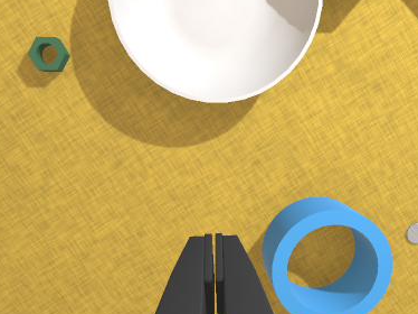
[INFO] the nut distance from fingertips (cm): 28.7
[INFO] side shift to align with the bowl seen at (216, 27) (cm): right 0.2
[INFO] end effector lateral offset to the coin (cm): right 18.8
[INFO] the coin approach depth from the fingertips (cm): 18.3
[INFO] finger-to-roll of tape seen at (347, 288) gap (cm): 29.0
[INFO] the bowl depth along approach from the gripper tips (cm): 26.6
